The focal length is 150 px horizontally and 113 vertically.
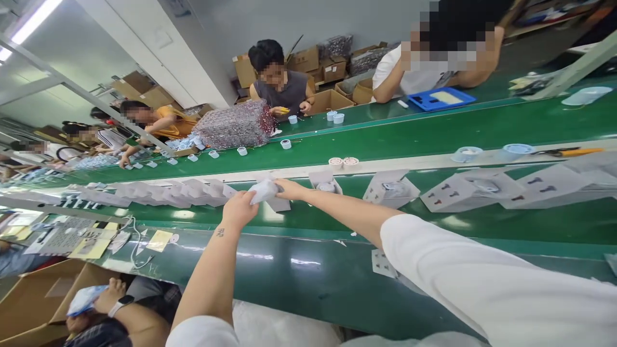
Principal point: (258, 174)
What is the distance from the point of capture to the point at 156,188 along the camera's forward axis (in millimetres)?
774

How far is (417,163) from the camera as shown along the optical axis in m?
0.61

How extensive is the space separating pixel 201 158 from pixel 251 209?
99.4 cm

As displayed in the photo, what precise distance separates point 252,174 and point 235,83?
3.67m

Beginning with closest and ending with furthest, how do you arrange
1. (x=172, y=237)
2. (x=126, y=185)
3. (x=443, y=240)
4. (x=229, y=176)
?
(x=443, y=240) < (x=229, y=176) < (x=172, y=237) < (x=126, y=185)

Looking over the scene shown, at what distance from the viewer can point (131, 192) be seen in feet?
2.84

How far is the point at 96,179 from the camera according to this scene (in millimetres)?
1965

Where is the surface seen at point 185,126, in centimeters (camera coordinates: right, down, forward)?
(-83.8, -72.5, 174.0)

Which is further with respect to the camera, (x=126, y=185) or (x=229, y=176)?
(x=126, y=185)

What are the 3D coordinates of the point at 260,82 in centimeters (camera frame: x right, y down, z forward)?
(1.3, -83.0, 102.9)

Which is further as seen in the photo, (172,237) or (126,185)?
(126,185)

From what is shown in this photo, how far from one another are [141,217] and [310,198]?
4.082 ft

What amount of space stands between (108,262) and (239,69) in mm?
3586

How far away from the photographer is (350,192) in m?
0.80

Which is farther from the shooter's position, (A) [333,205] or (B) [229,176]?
(B) [229,176]

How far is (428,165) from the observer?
0.60 meters

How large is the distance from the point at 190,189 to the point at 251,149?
52.8 centimetres

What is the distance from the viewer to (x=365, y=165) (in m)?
0.65

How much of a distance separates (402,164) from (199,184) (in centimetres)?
85.2

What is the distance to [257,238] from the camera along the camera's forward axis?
1.992ft

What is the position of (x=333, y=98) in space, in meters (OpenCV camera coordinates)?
(0.959, -1.285, 1.937)

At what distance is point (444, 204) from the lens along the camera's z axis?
458 mm

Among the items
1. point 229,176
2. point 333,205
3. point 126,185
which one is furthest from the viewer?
point 126,185
